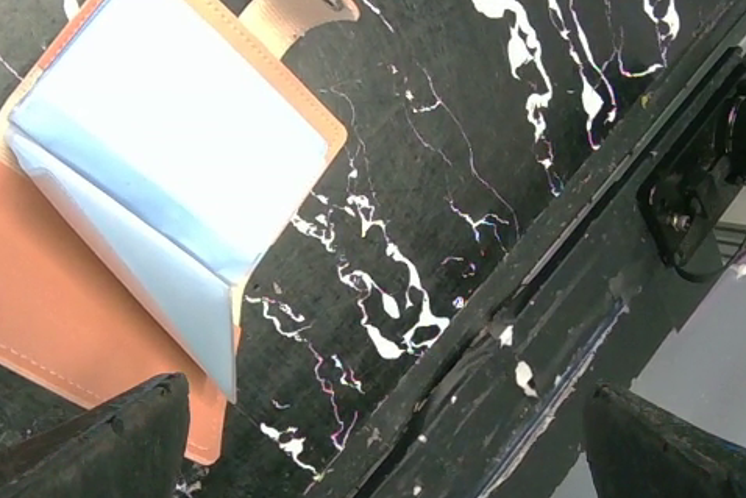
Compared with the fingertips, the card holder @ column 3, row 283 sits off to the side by 0.103 m to the left.
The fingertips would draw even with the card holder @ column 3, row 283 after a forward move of 0.040 m.
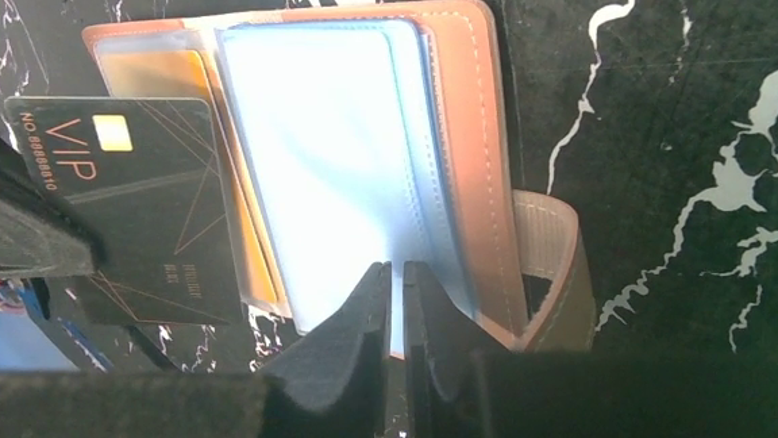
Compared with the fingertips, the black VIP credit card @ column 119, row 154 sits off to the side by 0.078 m to the left.
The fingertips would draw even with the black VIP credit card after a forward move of 0.035 m.
